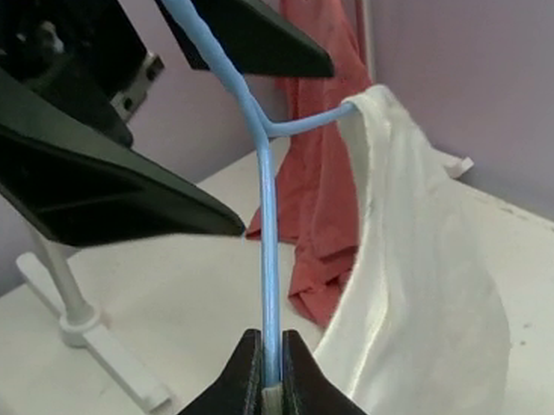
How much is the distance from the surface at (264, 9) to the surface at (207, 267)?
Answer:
604 millimetres
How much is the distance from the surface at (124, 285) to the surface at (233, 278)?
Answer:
154 millimetres
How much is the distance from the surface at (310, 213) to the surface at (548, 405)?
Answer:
408 millimetres
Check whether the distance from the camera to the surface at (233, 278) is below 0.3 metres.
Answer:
no
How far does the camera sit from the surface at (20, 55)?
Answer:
223 millimetres
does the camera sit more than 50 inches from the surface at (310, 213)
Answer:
no
